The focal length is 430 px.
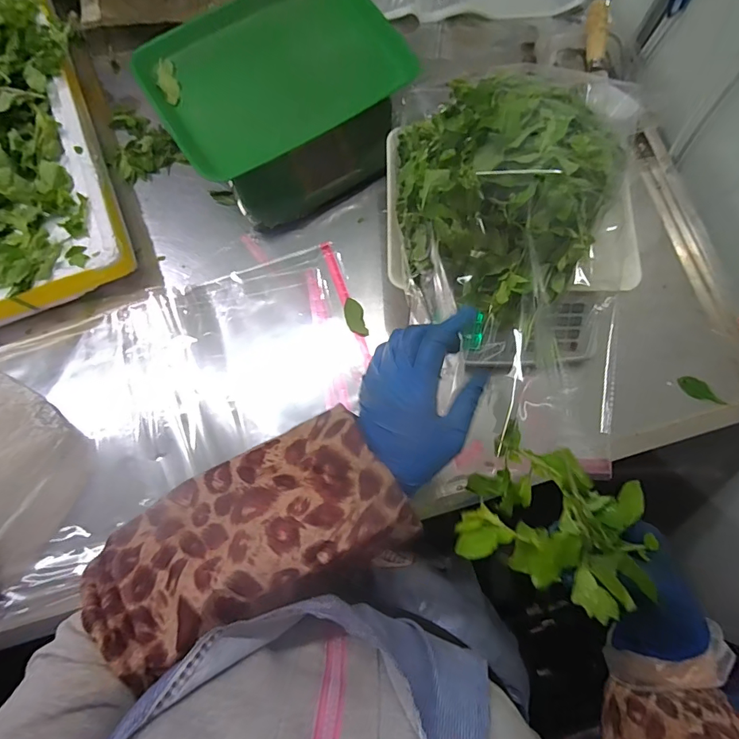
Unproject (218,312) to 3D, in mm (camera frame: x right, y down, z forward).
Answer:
(-192, -73, 560)

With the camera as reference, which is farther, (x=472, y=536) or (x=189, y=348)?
(x=189, y=348)

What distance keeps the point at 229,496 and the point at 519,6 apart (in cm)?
80.3

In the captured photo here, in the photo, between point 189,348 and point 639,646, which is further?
point 189,348

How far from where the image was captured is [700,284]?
0.566m

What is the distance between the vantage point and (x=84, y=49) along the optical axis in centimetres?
65.0

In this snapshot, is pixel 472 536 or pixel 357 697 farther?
pixel 472 536

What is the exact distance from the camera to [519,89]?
41.5 centimetres

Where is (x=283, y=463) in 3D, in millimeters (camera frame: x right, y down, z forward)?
(-59, 65, 300)

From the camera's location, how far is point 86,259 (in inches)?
20.68

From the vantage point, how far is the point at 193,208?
0.608m

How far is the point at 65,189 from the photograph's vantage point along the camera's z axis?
0.562 meters

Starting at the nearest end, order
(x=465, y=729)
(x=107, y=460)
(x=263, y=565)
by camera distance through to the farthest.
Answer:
(x=465, y=729) → (x=263, y=565) → (x=107, y=460)

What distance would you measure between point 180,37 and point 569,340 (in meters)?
0.594

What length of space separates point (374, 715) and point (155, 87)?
644 mm

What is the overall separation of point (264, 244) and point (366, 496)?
0.430 metres

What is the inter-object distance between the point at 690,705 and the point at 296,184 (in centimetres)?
61.7

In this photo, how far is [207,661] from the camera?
0.740ft

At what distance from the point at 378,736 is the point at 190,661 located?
0.331 feet

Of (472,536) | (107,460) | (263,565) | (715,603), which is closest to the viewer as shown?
(263,565)

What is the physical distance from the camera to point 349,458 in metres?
0.287

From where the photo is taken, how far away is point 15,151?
1.830 ft

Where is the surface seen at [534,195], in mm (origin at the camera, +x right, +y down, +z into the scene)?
(148, -156, 382)
